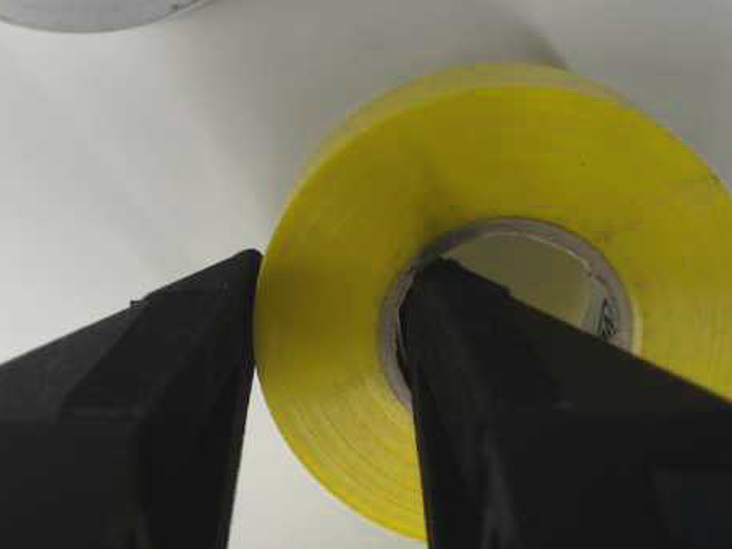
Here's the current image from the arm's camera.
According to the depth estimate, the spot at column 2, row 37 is 6.8 inches from the camera.
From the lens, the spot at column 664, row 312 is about 5.6 inches away.
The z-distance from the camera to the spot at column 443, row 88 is 5.6 inches.
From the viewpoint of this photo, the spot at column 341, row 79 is 7.0 inches away.
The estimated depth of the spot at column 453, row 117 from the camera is 5.3 inches.
